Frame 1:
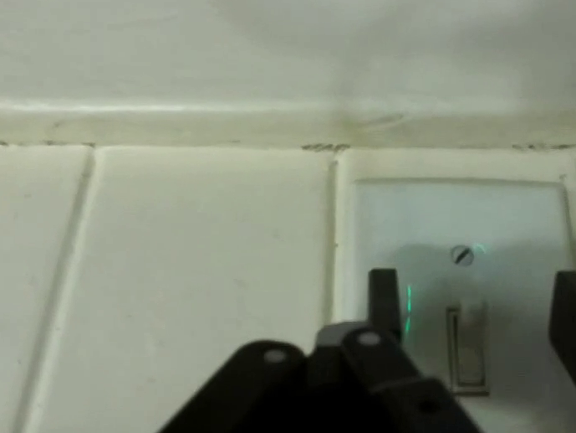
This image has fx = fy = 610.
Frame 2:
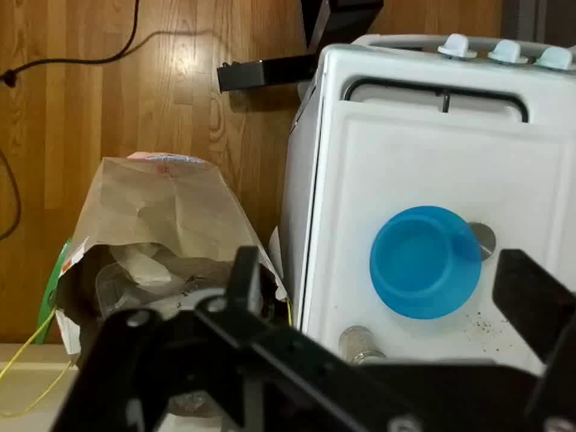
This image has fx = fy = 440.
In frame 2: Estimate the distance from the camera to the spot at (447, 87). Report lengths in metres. Somewhere near 0.536 meters.
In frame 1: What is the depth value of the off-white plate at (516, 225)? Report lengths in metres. Its depth is about 0.188 meters.
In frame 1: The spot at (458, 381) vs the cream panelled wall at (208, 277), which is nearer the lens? Pretty sure it's the spot at (458, 381).
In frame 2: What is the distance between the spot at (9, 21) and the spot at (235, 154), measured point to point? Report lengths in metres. Looks like 0.819 meters.
